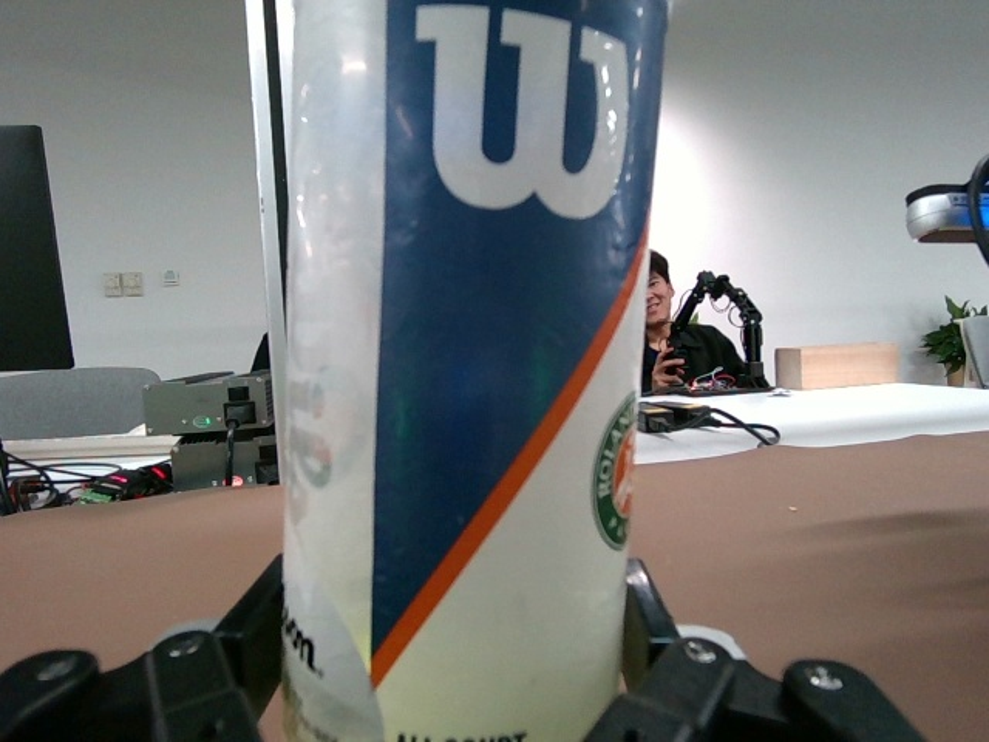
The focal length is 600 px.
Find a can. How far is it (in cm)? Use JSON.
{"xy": [475, 138], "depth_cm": 9.0}
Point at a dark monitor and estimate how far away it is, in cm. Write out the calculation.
Pixel: (36, 340)
Endpoints: (37, 127), (37, 368)
Apparent span = 368 − 127 = 241 px
Real span ≈ 31.4 cm
Depth = focal length × real span / apparent span = 600 × 31.4 / 241 = 78.2 cm
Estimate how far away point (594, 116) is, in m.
0.095
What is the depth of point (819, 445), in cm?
70.0
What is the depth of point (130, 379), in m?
1.664
